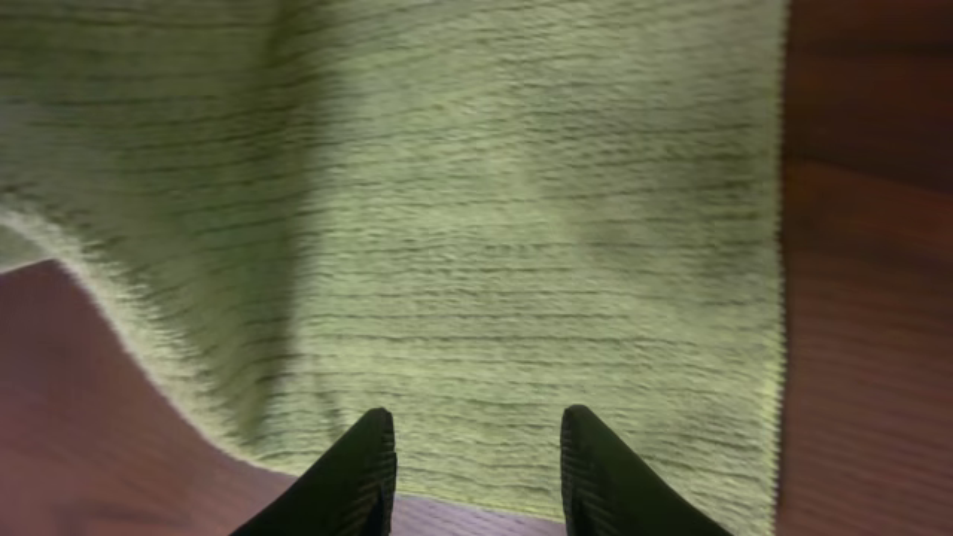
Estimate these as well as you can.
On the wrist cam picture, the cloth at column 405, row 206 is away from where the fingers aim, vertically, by 2.3 cm up.
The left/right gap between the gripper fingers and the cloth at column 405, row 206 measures 2.2 cm to the left.
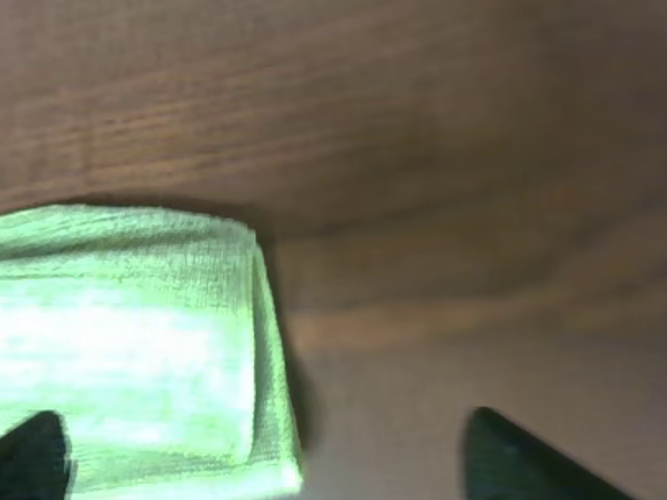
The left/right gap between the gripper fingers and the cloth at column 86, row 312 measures 6.1 cm to the left.
